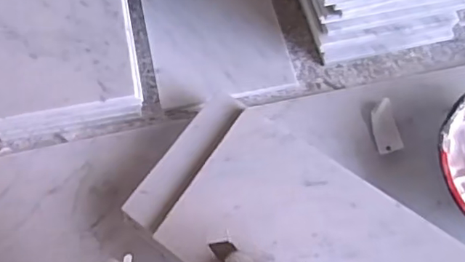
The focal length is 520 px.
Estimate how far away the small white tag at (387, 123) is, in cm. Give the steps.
Edges: (377, 103), (392, 152)
Physical span: about 5.3 cm
Apparent span = sqrt((392 - 377)^2 + (152 - 103)^2) = 51 px
Distance = focal length * physical span / apparent span = 520 * 5.3 / 51 = 54.0 cm
